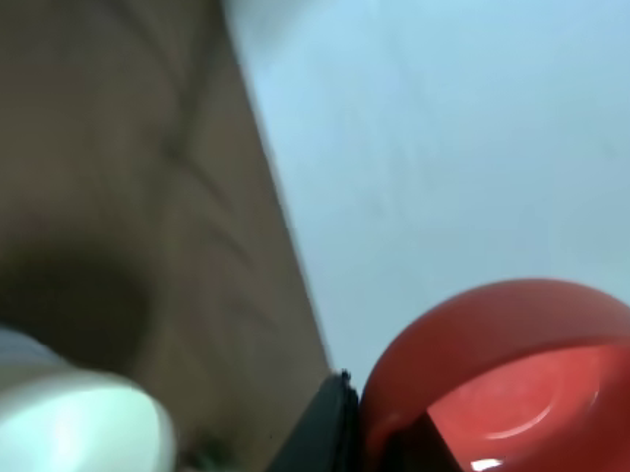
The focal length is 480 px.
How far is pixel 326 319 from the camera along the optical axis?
65.1cm

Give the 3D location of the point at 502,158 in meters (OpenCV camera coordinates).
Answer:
(0.127, -0.053, 0.310)

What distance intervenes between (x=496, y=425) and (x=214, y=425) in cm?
47.9

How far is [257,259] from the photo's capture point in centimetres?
49.6

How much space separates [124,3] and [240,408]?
0.435 metres

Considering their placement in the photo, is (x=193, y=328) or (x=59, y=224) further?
(x=193, y=328)

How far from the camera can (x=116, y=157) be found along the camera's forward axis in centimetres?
33.3

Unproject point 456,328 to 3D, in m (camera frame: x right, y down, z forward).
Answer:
(0.026, 0.017, 0.083)

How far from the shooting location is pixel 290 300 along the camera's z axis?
57.5 centimetres

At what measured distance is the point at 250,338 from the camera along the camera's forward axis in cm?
53.6

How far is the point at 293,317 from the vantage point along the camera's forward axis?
596 mm

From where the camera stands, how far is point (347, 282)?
1.800 ft

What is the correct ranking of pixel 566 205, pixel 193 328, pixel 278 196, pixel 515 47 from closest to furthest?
1. pixel 515 47
2. pixel 566 205
3. pixel 193 328
4. pixel 278 196

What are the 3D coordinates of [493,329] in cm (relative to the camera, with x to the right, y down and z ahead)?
(3.1, 1.6, 7.9)

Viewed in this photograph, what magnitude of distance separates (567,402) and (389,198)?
30.4 centimetres

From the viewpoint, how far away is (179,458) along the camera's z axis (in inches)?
19.83

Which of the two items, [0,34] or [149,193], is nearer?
[0,34]

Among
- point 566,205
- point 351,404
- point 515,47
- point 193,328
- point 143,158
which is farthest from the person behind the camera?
point 193,328

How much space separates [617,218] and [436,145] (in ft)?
0.429

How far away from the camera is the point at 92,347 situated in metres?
0.370

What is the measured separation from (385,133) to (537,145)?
0.114 metres

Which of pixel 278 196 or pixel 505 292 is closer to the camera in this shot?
pixel 505 292

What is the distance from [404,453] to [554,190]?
0.289m
